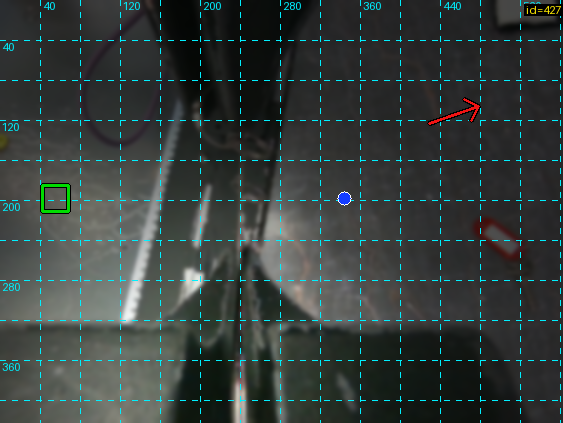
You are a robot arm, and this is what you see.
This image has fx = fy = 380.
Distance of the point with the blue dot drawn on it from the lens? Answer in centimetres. Around 40.3 centimetres
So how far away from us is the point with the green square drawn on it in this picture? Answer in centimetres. Around 43.1 centimetres
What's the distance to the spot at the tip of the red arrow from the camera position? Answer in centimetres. Around 41.9 centimetres
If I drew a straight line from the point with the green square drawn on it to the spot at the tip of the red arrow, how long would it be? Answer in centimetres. Around 48.5 centimetres
